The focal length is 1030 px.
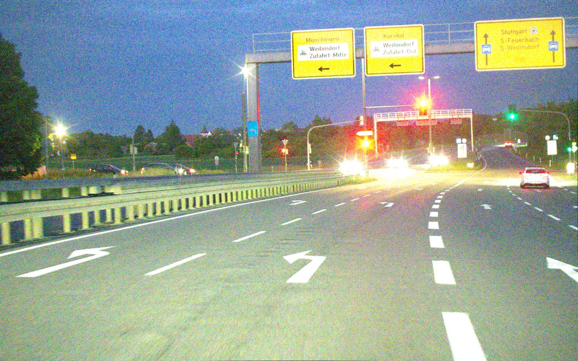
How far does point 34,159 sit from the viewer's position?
78222 mm

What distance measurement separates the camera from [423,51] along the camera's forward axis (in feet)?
157

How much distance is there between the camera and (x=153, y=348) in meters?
8.66

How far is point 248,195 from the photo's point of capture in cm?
4201

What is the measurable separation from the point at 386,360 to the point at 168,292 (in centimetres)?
480

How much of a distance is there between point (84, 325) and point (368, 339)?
8.98ft

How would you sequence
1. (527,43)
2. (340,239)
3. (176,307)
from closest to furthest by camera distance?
(176,307), (340,239), (527,43)

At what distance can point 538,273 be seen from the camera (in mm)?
15704

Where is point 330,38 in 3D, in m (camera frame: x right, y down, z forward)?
(2.07, -6.51, 48.66)

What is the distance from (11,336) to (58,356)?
46.5 inches

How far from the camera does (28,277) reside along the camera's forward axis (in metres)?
13.9

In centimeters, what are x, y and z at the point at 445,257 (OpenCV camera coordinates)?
(277, 140, 1805)

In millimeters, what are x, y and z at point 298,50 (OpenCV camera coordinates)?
(519, -5923, 48778)

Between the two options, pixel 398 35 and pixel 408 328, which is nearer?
pixel 408 328

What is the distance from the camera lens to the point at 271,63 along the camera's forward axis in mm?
49381

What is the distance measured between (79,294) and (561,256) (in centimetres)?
1010

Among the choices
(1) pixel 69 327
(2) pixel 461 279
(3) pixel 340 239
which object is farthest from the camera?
(3) pixel 340 239

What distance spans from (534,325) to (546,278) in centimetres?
466

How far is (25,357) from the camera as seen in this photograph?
8346 mm

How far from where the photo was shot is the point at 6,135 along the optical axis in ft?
240

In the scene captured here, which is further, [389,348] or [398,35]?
[398,35]

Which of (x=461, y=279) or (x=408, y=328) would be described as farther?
(x=461, y=279)

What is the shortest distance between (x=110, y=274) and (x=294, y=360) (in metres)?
6.66
